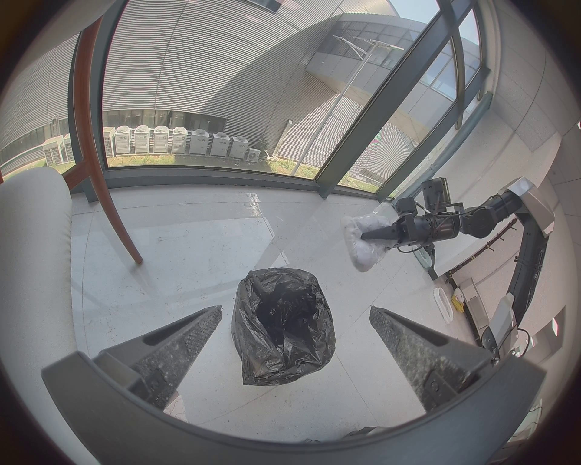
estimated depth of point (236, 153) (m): 0.796
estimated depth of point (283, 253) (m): 0.742
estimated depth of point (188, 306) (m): 0.418
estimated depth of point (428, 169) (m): 2.000
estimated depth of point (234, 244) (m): 0.641
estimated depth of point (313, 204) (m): 1.150
